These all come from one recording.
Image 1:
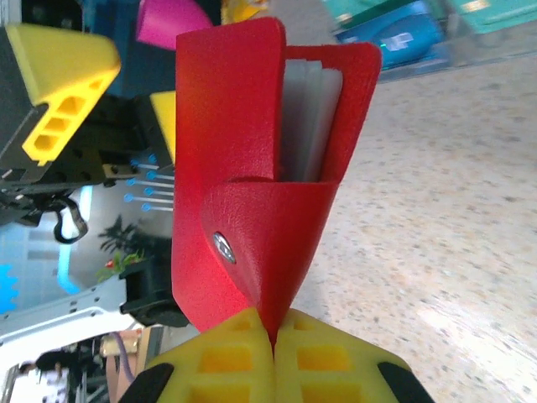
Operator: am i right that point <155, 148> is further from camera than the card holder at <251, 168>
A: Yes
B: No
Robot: A
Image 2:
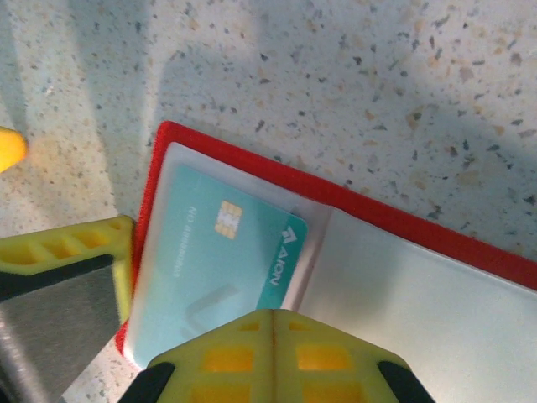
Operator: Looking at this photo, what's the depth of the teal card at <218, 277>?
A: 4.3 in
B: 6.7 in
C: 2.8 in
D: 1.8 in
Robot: A
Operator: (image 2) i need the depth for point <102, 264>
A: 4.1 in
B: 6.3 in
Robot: A
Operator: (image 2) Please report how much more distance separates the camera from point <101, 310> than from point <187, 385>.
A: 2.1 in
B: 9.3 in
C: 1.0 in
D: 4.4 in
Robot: A
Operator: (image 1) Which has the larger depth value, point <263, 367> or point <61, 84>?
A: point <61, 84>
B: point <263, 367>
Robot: A
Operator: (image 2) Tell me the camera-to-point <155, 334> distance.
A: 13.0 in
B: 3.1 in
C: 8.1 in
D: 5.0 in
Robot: D
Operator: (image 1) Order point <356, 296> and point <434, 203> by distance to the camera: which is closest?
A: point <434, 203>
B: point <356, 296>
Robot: A
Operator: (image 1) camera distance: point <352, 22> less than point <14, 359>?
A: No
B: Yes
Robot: B
